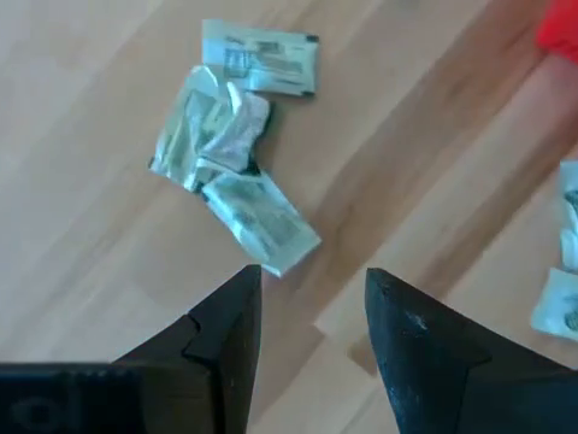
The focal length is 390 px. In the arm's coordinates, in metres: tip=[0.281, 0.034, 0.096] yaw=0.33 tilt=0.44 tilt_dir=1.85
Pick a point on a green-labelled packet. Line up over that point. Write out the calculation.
Green-labelled packet: at (217, 118)
Going straight down, the gripper lands at: (298, 273)
Offset right in the picture ≈ -0.043 m
Offset up in the picture ≈ 0.084 m
Picture right, in the arm's axes = (cos(yaw), sin(yaw)) = (cos(0.33), sin(0.33)) = (0.946, 0.324)
Picture up, in the arm's axes = (-sin(yaw), cos(yaw)) = (-0.324, 0.946)
Move = offset right · picture right + offset up · picture up = -0.043 · (0.946, 0.324) + 0.084 · (-0.324, 0.946) = (-0.068, 0.066) m
Target = tip + move = (0.281, 0.034) + (-0.068, 0.066) = (0.213, 0.100) m
Length of the move = √((-0.068)² + 0.066²) = 0.095 m
Lined up already (within 0.02 m)? 0.095 ≥ 0.02, so no
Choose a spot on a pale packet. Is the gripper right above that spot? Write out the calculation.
Pale packet: at (276, 236)
Going straight down, the gripper lands at: (298, 273)
Offset right in the picture ≈ -0.011 m
Offset up in the picture ≈ 0.020 m
Picture right, in the arm's axes = (cos(yaw), sin(yaw)) = (cos(0.33), sin(0.33)) = (0.946, 0.324)
Picture up, in the arm's axes = (-sin(yaw), cos(yaw)) = (-0.324, 0.946)
Move = offset right · picture right + offset up · picture up = -0.011 · (0.946, 0.324) + 0.020 · (-0.324, 0.946) = (-0.017, 0.015) m
Target = tip + move = (0.281, 0.034) + (-0.017, 0.015) = (0.264, 0.049) m
Length of the move = √((-0.017)² + 0.015²) = 0.023 m
Lined up (within 0.02 m)? 0.023 ≥ 0.02, so no
